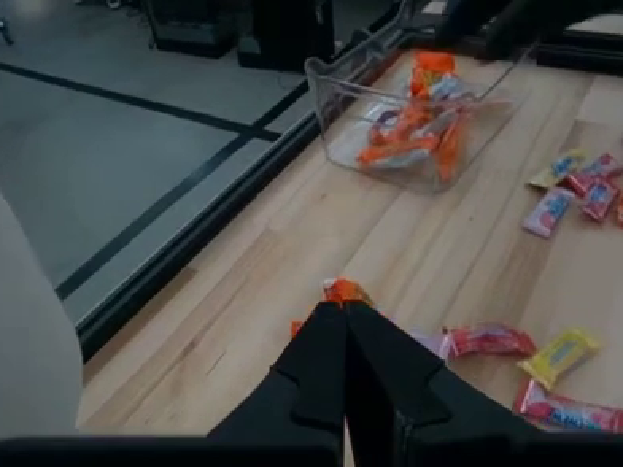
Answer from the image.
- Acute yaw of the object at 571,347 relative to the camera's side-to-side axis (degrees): 34
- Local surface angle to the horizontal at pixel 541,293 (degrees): 0
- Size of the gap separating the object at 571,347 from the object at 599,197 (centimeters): 12.4
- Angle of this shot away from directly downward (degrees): 47
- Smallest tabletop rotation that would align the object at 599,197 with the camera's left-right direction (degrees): 51
